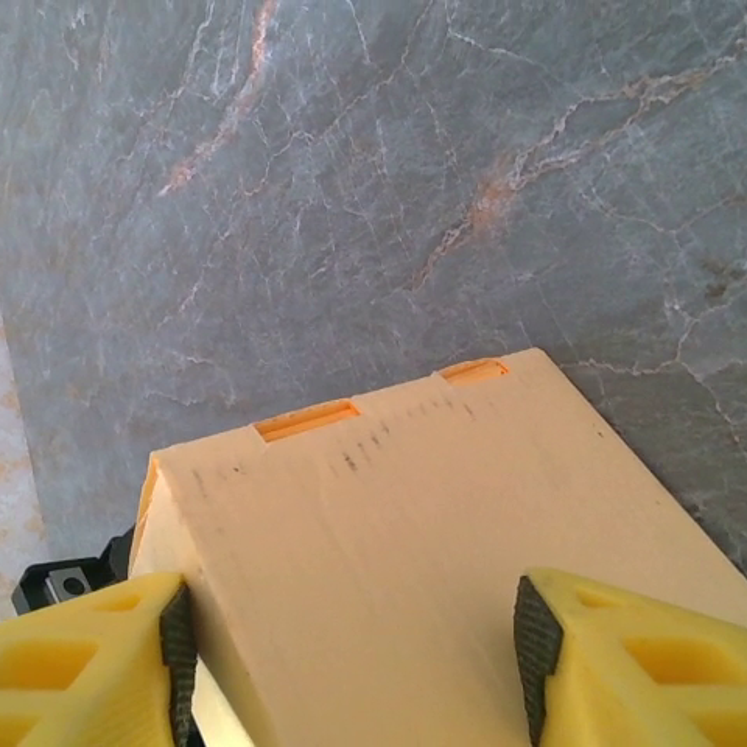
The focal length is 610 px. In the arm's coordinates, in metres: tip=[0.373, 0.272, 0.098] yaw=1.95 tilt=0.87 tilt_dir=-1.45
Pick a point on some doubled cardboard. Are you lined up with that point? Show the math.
Doubled cardboard: pixel (354, 537)
Going straight down, the gripper lands at: (360, 597)
Error right in the image ≈ -0.004 m
Error up in the image ≈ 0.007 m
Image right, in the arm's axes = (cos(yaw), sin(yaw)) = (cos(1.95), sin(1.95)) = (-0.370, 0.929)
Image up, in the arm's axes = (-sin(yaw), cos(yaw)) = (-0.929, -0.370)
Move = error right × image right + error up × image up = -0.004 × (-0.370, 0.929) + 0.007 × (-0.929, -0.370) = (-0.005, -0.006) m
New position = tip + move = (0.373, 0.272) + (-0.005, -0.006) = (0.368, 0.266) m
Distance to move = √((-0.005)² + (-0.006)²) = 0.008 m
Lined up (within 0.02 m)? 0.008 < 0.02, so yes
